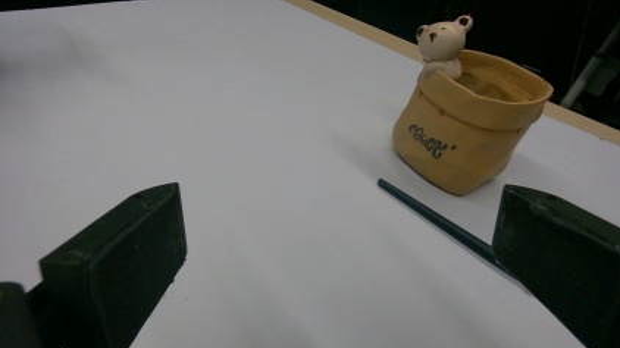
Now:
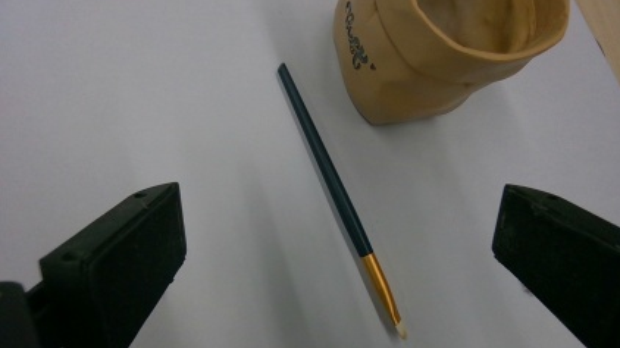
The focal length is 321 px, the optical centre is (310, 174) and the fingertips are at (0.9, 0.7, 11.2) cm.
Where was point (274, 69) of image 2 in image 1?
[374, 183]
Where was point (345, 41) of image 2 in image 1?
[419, 147]
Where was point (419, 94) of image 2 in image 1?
[493, 149]
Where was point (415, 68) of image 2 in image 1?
[489, 128]
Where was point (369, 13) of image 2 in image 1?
[437, 117]
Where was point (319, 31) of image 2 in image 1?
[386, 157]
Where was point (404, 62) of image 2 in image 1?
[480, 129]
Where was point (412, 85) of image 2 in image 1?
[487, 144]
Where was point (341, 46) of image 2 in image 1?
[415, 153]
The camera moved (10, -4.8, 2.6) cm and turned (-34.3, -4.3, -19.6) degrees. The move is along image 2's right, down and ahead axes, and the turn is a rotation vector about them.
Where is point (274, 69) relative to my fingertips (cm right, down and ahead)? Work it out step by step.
Match in image 1: (374, 183)
Lens distortion: small
Corrected for the turn = (374, 183) rotated by (34.3, 4.3, 19.6) degrees = (442, 3)
Disparity in x = 442 - 274 = 168 px
Pixels from centre = 442 - 310 = 132 px
Depth = (focal length * move right - pixels from centre * move ahead) / disparity = (321 * 10 - 132 * 2.6) / 168 = (3210 - 343.2) / 168 = 2866.8 / 168 = 17.1 cm
Right of the camera = (x - centre x) * depth / focal length = (274 - 310) * 17.1 / 321 = -1.9 cm
Down from the camera = (y - centre y) * depth / focal length = (69 - 174) * 17.1 / 321 = -5.6 cm
From the fingertips = (right, down, depth) - fingertips = (-1.9, -5.6, 17.1) - (0.9, 0.7, 11.2) = (-2.8, -6.3, 5.9) cm
If I closed now, would that point be between the fingertips? no
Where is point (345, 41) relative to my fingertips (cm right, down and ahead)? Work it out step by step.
Match in image 1: (419, 147)
Lens distortion: small
Corrected for the turn = (419, 147) rotated by (34.3, 4.3, 19.6) degrees = (519, -26)
Disparity in x = 519 - 345 = 174 px
Pixels from centre = 519 - 310 = 209 px
Depth = (focal length * move right - pixels from centre * move ahead) / disparity = (321 * 10 - 209 * 2.6) / 174 = (3210 - 543.4) / 174 = 2666.6 / 174 = 15.3 cm
Right of the camera = (x - centre x) * depth / focal length = (345 - 310) * 15.3 / 321 = 1.7 cm
Down from the camera = (y - centre y) * depth / focal length = (41 - 174) * 15.3 / 321 = -6.3 cm
From the fingertips = (right, down, depth) - fingertips = (1.7, -6.3, 15.3) - (0.9, 0.7, 11.2) = (0.8, -7.0, 4.1) cm
If I closed now, would that point be between the fingertips? no
